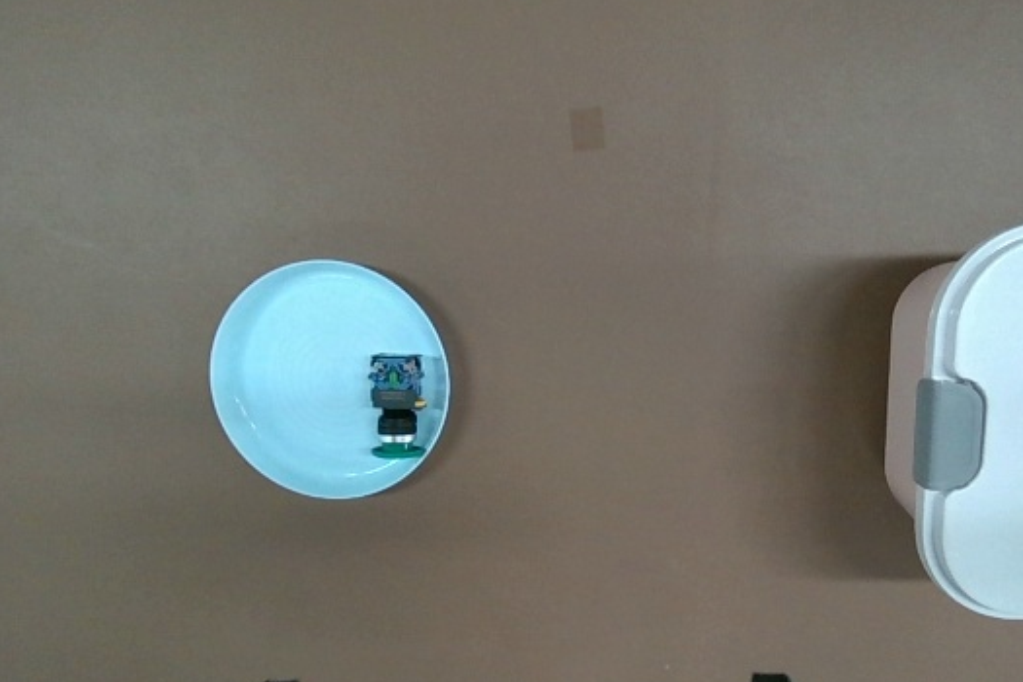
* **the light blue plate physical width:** 18.5 centimeters.
